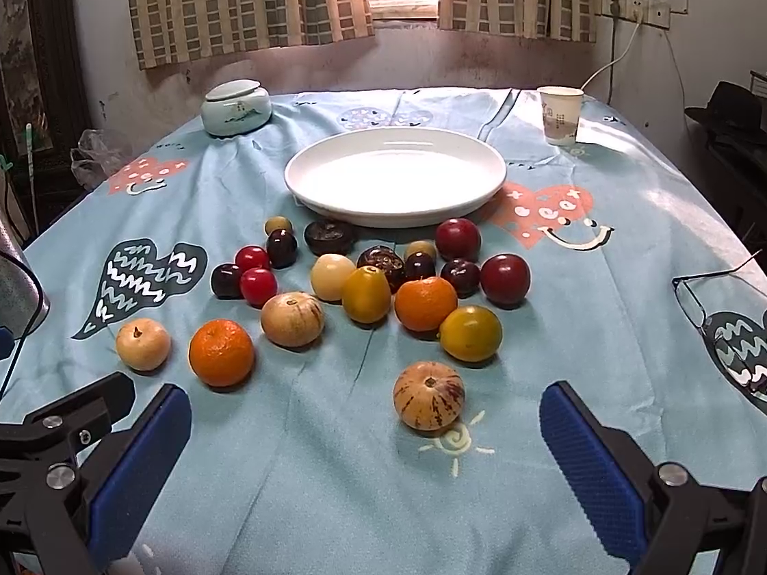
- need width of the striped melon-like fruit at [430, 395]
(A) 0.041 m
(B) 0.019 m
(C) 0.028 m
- (A)
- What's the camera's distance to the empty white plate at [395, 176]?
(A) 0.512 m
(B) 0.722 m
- (A)
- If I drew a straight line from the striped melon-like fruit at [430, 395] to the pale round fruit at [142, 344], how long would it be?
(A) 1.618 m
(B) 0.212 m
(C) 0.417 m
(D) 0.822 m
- (B)
